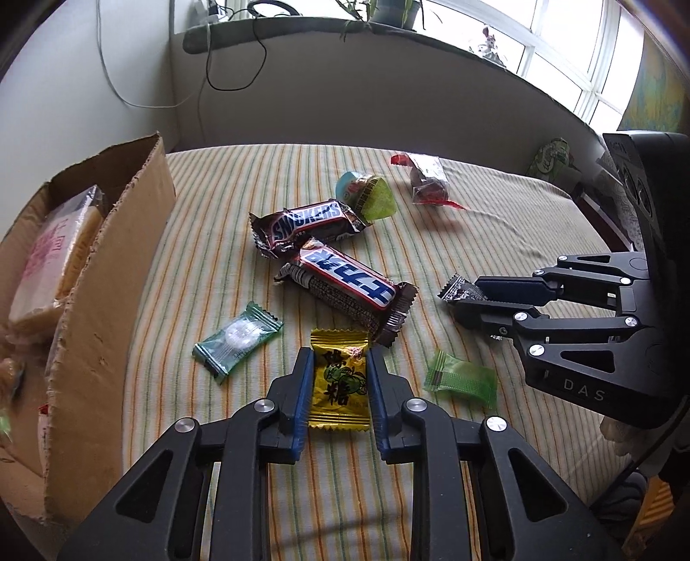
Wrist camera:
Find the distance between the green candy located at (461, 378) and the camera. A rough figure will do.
Roughly 128 mm.

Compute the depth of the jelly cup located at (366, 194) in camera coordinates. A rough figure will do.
Roughly 197 mm.

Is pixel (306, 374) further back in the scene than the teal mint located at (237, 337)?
Nope.

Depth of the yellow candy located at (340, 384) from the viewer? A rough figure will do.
Roughly 113 mm.

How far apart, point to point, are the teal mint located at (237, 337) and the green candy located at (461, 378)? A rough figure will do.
Roughly 121 mm.

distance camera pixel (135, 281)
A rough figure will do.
Roughly 125 mm.

